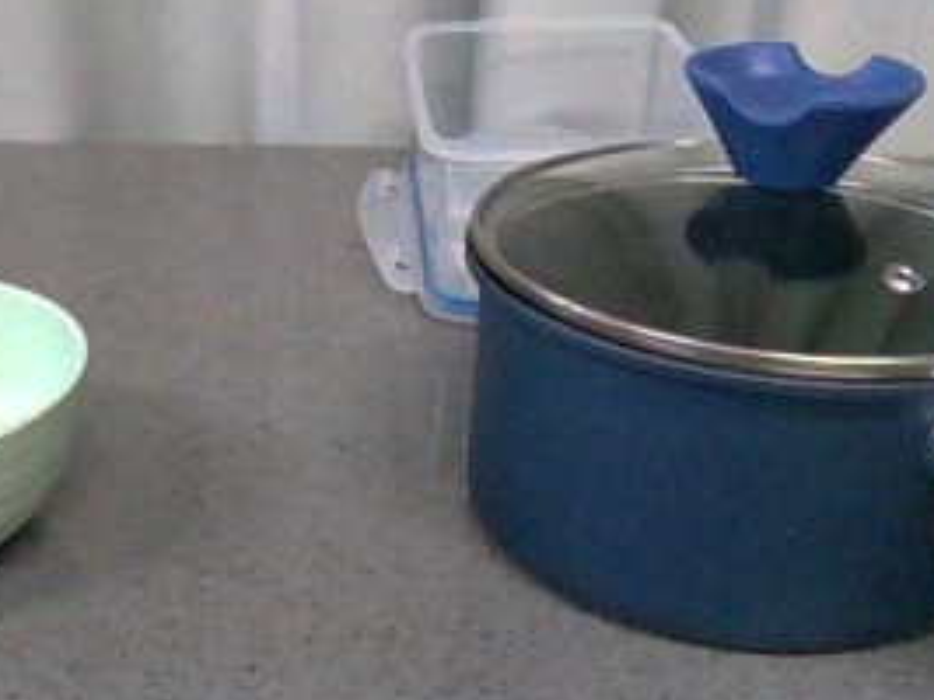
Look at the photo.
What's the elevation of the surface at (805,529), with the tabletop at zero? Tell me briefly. It's 1.7 inches up.
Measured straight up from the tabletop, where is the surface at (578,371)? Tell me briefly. It's 2.9 inches up.
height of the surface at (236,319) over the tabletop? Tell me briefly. Its height is 0.0 inches.
